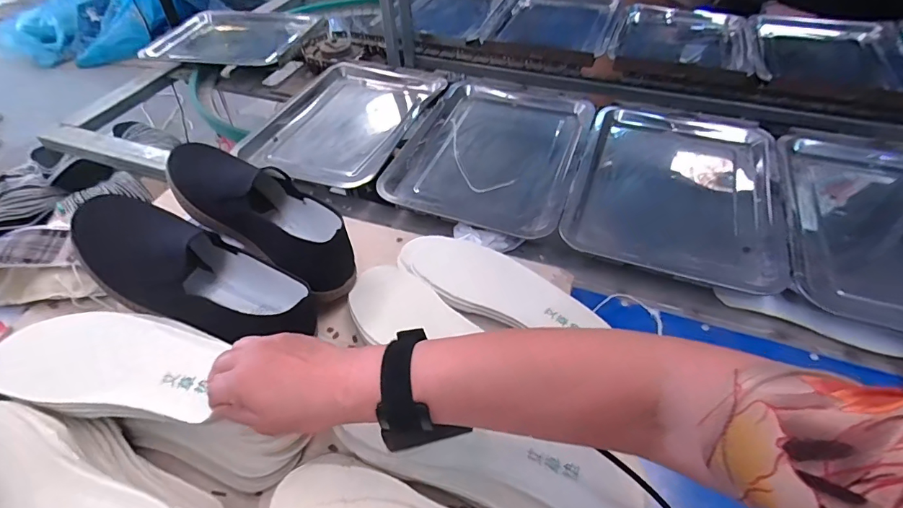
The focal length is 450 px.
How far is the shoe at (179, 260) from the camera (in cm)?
45.0
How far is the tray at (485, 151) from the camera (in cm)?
74.2
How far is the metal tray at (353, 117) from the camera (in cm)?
83.0
